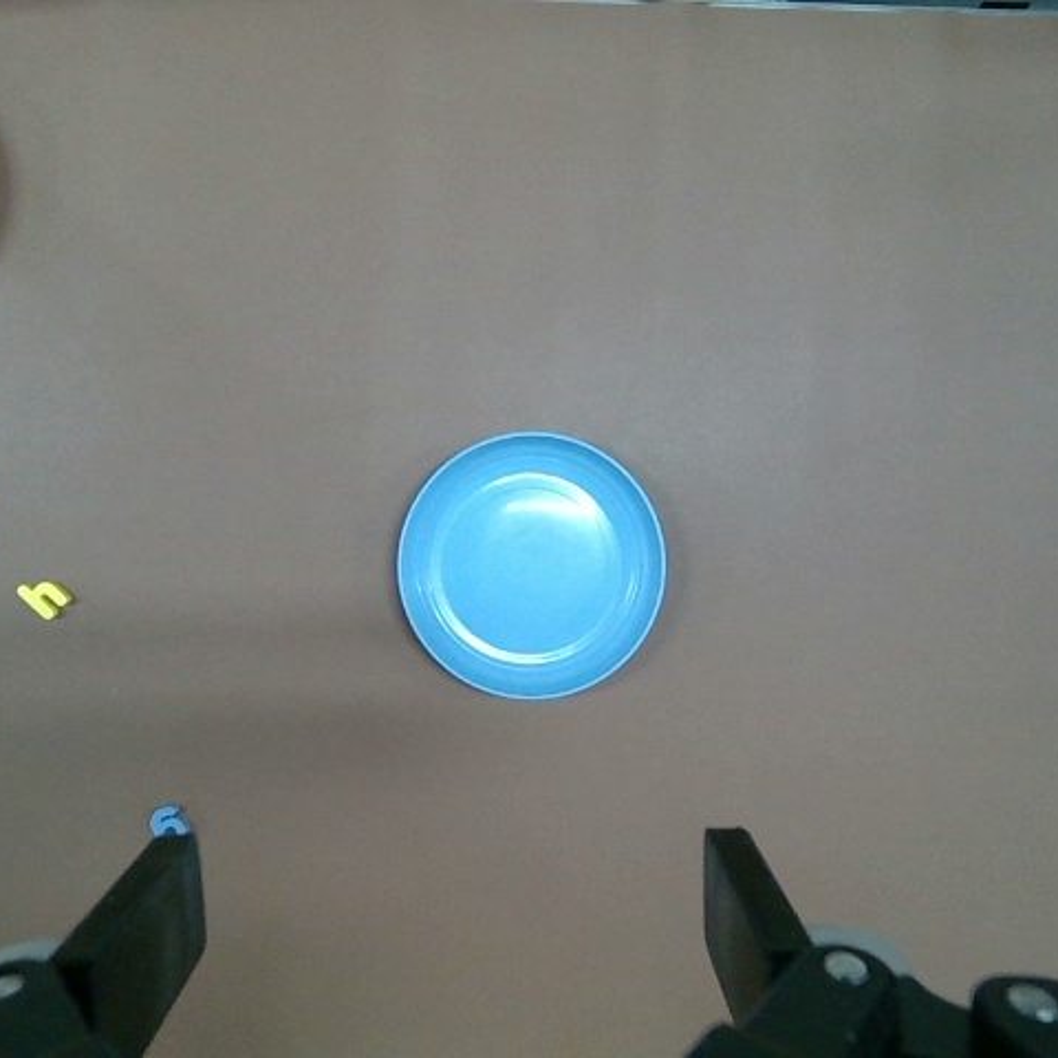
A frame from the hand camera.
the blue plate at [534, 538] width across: 19.5 cm
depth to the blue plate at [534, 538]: 64.5 cm
